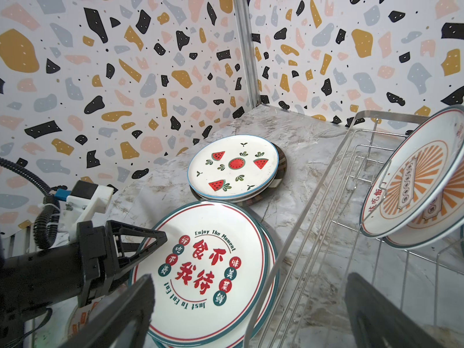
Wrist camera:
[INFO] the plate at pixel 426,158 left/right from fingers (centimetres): right: 23
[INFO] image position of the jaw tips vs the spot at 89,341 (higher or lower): higher
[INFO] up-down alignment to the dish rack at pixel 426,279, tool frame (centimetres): down: 14
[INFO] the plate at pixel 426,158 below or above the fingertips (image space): above
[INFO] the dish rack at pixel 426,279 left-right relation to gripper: right
